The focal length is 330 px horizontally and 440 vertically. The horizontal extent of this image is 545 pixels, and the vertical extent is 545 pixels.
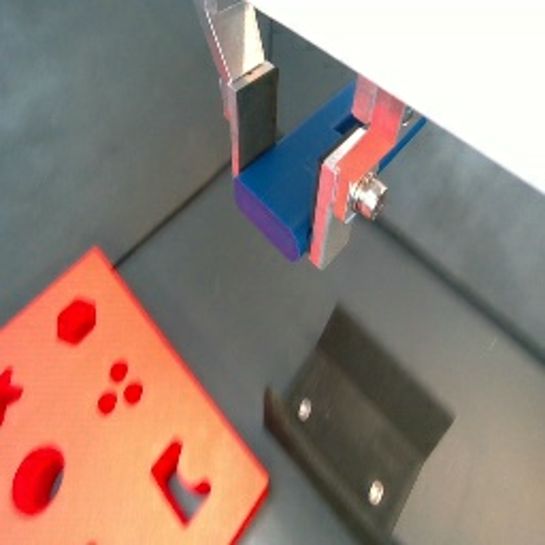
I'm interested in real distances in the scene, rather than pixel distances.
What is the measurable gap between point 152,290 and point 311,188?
10.30 inches

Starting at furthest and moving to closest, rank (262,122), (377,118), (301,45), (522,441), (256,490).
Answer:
(301,45)
(522,441)
(256,490)
(262,122)
(377,118)

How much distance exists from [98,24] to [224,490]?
354 millimetres

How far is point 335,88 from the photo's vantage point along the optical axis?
412mm

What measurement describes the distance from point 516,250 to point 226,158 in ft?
1.085

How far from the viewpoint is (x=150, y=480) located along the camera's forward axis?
0.238 metres

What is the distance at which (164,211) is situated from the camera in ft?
1.279

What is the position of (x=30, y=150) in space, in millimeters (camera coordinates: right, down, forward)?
(-225, -89, 315)

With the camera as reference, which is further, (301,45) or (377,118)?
(301,45)

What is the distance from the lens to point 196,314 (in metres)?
0.349

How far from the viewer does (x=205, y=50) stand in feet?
1.317

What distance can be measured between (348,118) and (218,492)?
20.3 centimetres

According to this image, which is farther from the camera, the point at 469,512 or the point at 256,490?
the point at 469,512

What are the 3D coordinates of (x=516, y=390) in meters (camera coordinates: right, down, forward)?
(0.241, 0.084, 0.319)

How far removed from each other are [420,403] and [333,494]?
0.321 ft

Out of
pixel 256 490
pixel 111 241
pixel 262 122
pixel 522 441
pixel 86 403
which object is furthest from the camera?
pixel 111 241

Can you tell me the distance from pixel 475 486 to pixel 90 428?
31.9cm

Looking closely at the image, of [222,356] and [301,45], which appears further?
[301,45]

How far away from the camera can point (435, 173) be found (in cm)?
36.3

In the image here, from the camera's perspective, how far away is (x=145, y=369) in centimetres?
27.2

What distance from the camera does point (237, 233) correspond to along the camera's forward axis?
0.393m

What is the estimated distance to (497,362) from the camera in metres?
0.330

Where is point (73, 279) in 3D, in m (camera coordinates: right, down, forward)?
(-0.178, 0.004, 0.306)
